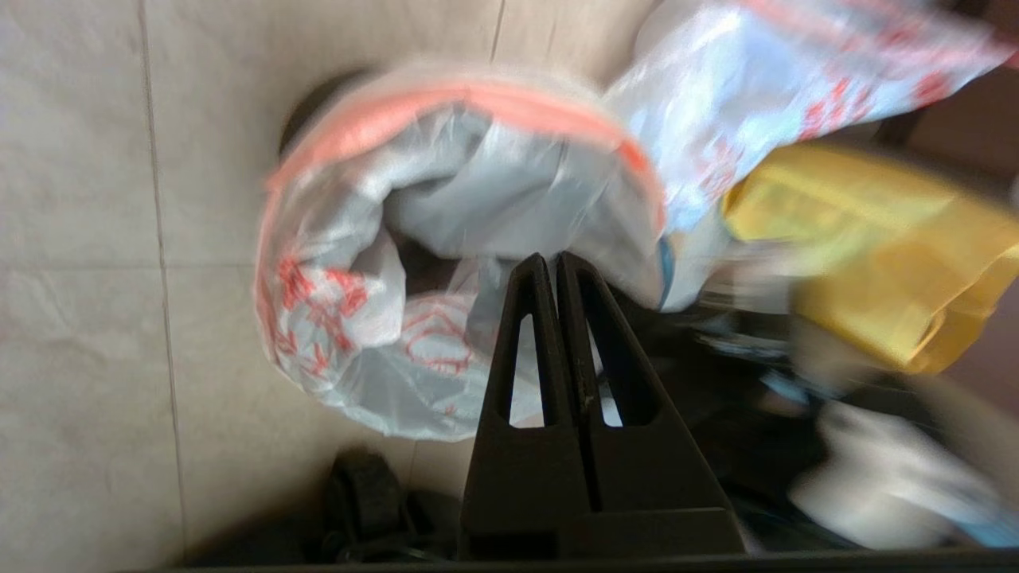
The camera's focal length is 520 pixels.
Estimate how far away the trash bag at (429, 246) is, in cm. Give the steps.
Real size ≈ 24.3 cm
Endpoints: (270, 360), (611, 118)
Size in the image = √((611 - 270)² + (360 - 118)²) = 418 px
Distance = focal length × real size / size in the image = 520 × 24.3 / 418 = 30.2 cm
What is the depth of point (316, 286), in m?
0.272
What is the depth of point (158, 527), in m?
0.628
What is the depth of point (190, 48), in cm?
42.3
